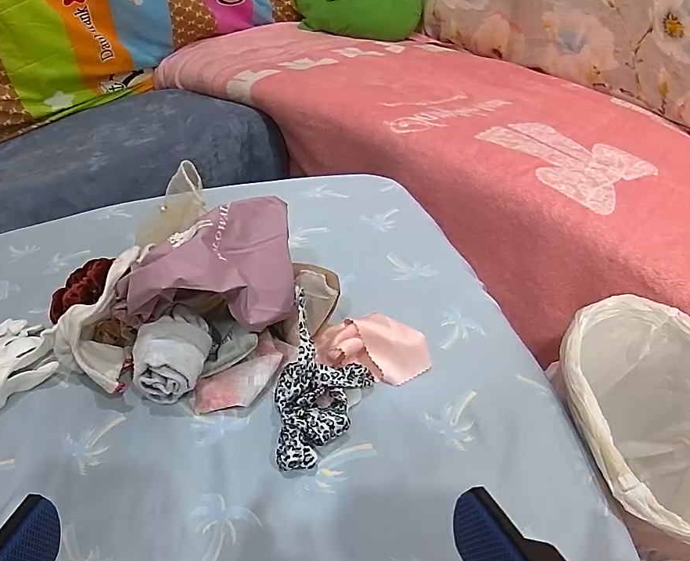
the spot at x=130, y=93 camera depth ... 1009 mm
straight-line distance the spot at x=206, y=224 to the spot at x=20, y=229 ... 403 mm
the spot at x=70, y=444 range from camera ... 277 mm
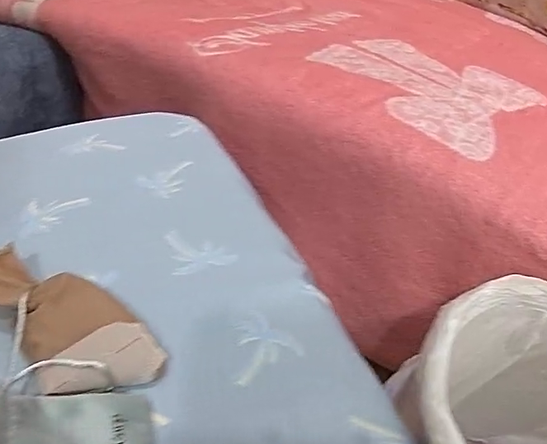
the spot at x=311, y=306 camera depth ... 310 mm
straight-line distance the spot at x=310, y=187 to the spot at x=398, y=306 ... 134 mm
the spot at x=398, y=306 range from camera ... 443 mm
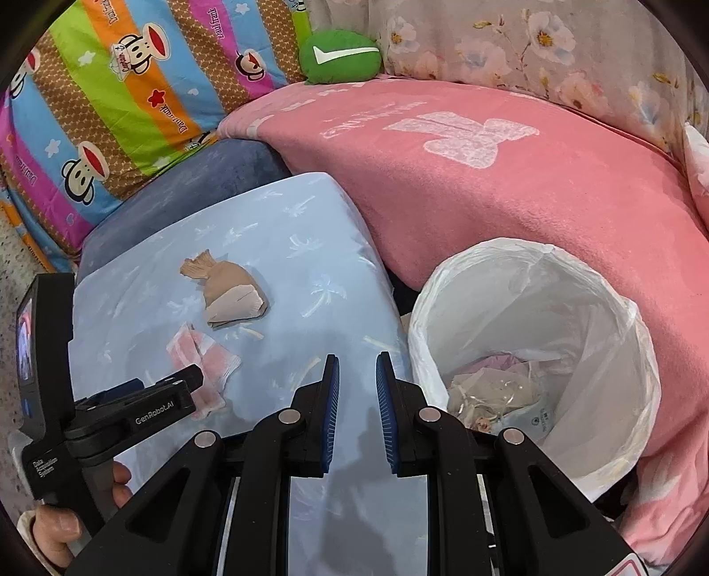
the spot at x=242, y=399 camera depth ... 208 mm
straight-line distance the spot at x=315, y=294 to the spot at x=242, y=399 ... 121 mm
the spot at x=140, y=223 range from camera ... 526 mm
